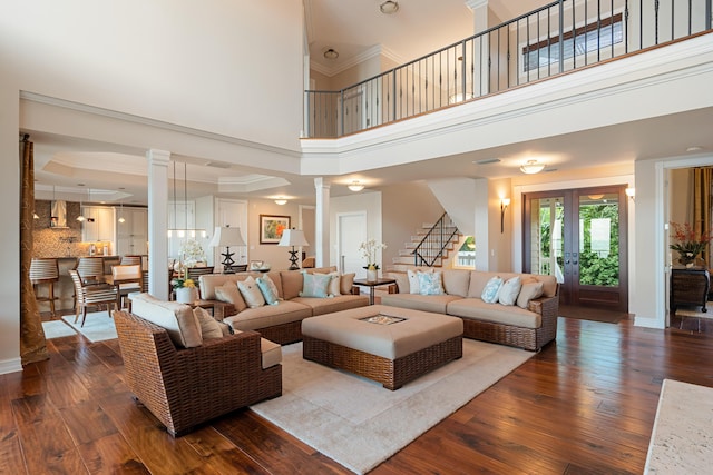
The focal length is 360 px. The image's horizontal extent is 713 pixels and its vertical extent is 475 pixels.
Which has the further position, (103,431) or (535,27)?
(535,27)

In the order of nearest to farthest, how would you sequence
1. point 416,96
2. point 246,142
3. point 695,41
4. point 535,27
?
point 695,41
point 246,142
point 535,27
point 416,96

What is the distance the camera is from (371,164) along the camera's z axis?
234 inches

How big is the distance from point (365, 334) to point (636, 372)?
2723 millimetres

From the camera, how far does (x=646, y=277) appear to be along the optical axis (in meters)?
5.53

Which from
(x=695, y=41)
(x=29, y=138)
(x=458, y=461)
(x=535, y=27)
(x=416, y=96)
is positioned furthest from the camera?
(x=416, y=96)

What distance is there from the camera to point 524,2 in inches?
253

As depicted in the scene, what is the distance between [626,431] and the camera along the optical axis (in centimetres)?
250

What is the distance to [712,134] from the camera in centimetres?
408

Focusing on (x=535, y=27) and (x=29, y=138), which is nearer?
(x=29, y=138)

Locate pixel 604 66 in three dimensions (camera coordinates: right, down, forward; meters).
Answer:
(2.50, -1.73, 3.68)

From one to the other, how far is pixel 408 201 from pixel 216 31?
6.16m

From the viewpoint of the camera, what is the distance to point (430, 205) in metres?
10.6

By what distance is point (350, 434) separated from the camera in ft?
8.09

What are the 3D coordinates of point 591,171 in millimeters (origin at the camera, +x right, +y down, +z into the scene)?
(4390, -1230, 6820)

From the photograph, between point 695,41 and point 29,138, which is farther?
point 29,138

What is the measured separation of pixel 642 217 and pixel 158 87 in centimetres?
706

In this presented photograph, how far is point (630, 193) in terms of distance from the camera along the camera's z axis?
6332 mm

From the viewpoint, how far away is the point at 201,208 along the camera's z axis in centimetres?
1039

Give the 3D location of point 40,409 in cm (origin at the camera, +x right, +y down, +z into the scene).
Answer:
(-249, 136, 287)

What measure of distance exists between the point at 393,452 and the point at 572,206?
6.52 m

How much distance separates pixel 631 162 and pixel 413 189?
4.90 m

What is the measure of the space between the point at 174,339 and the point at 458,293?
4.09m
